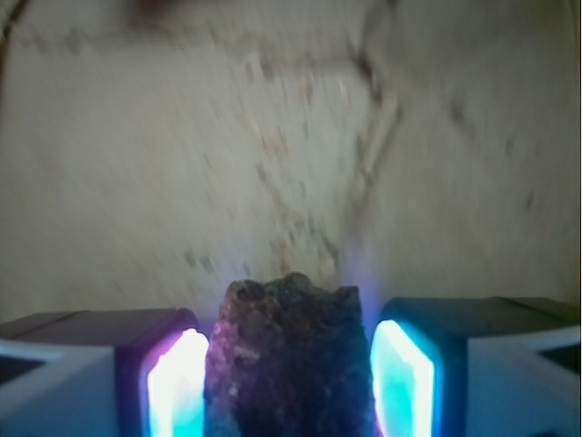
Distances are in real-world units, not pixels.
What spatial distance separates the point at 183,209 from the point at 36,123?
0.047 m

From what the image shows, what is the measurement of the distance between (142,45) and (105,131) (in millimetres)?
25

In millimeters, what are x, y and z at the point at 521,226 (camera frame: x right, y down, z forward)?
(57, 1, 66)

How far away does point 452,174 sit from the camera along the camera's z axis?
0.068m

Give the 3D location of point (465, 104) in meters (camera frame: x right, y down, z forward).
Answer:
(0.045, -0.028, 0.068)

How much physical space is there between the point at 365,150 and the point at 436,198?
2.0cm

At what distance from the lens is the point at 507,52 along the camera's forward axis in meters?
0.066

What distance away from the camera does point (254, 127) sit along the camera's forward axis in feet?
0.239

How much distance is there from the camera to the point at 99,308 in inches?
2.82

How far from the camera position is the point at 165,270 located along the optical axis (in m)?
0.071

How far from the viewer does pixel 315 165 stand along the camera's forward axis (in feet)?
0.234

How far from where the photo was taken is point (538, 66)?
6.5 centimetres

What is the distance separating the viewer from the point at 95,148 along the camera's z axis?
0.073 metres

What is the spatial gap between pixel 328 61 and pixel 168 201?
2.05 inches

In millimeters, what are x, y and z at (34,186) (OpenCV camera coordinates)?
(-63, -9, 73)

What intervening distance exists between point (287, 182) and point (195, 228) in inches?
0.96

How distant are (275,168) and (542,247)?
0.217 feet

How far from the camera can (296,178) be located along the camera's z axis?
71 millimetres
